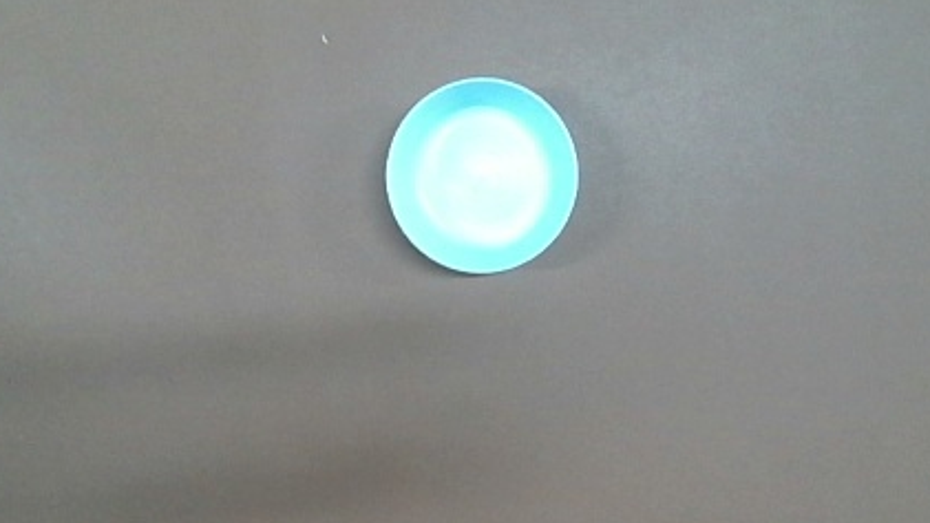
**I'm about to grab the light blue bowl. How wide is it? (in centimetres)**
12.2

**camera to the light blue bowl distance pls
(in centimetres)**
56.7

